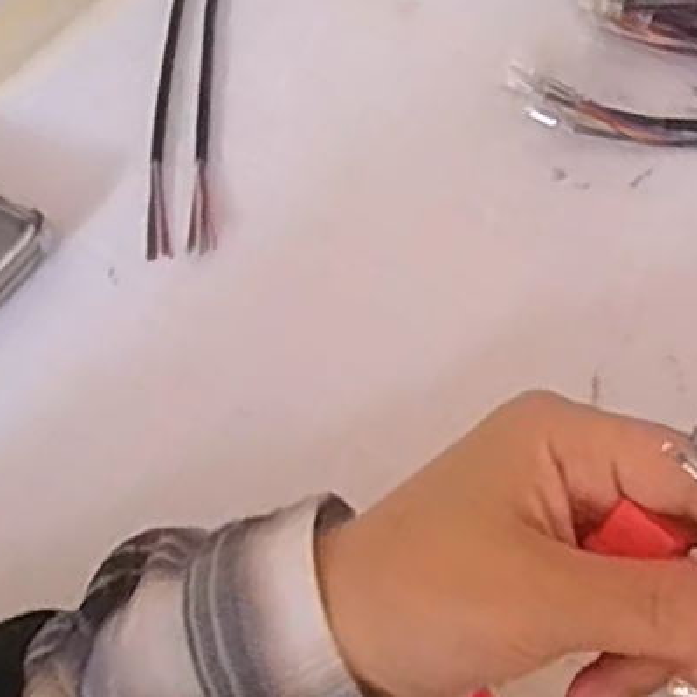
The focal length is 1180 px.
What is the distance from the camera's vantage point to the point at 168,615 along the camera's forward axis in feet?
0.926

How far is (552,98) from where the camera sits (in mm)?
480

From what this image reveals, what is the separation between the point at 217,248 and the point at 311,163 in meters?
0.057

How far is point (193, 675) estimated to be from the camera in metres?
0.274

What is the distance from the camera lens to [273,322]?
452 millimetres

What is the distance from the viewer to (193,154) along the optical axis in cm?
49.9

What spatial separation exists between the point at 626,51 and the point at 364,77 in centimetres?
11.4

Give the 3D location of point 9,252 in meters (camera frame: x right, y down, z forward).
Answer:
(-0.133, -0.038, 0.466)

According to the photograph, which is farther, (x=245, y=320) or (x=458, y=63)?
(x=458, y=63)

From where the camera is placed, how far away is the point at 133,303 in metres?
0.459

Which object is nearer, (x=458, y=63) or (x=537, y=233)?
(x=537, y=233)

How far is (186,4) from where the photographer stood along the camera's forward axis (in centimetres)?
55.2

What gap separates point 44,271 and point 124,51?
12.4 cm

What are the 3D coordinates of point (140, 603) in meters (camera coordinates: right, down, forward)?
(-0.050, 0.061, 0.288)

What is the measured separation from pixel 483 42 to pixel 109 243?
0.605ft

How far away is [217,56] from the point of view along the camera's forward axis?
532mm

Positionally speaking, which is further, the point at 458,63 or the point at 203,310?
the point at 458,63

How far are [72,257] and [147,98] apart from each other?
0.089 metres

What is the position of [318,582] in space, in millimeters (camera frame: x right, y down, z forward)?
(-7, 52, 268)

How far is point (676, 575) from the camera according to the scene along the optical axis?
0.802 feet

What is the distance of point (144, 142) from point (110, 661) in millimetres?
273
